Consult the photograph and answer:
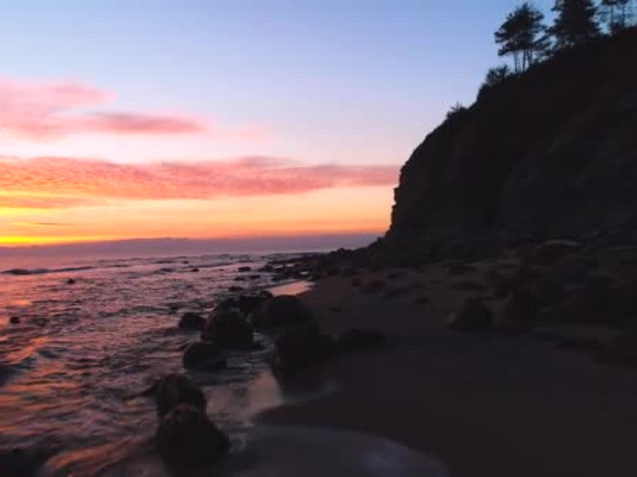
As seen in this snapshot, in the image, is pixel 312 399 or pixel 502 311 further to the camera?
pixel 502 311

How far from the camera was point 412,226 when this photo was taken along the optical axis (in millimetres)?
36789

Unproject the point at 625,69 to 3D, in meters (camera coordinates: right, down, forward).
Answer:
(15.80, -8.76, 26.50)

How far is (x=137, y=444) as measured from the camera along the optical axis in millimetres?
5075

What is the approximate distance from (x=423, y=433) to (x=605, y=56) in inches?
1286

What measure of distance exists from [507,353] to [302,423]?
10.7 ft

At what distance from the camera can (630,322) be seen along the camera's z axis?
277 inches

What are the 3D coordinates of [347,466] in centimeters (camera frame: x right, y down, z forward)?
(23, 189, 413)

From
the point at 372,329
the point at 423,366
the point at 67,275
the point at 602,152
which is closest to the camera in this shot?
the point at 423,366

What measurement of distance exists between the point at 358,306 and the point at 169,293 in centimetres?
1157

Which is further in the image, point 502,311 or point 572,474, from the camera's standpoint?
point 502,311

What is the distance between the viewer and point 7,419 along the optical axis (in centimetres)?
620

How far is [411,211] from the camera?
1481 inches

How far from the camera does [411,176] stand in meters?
40.4

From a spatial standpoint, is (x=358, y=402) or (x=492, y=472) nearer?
(x=492, y=472)

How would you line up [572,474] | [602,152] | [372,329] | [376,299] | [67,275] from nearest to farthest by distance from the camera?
1. [572,474]
2. [372,329]
3. [376,299]
4. [602,152]
5. [67,275]

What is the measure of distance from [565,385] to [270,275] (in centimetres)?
2648

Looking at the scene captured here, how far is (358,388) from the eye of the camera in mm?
6118

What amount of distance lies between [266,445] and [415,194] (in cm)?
3511

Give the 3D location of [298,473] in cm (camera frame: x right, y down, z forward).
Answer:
(-17, 192, 405)

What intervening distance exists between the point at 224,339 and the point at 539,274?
7.02 meters

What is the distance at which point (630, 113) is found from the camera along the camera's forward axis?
22412mm

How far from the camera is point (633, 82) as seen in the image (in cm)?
2436
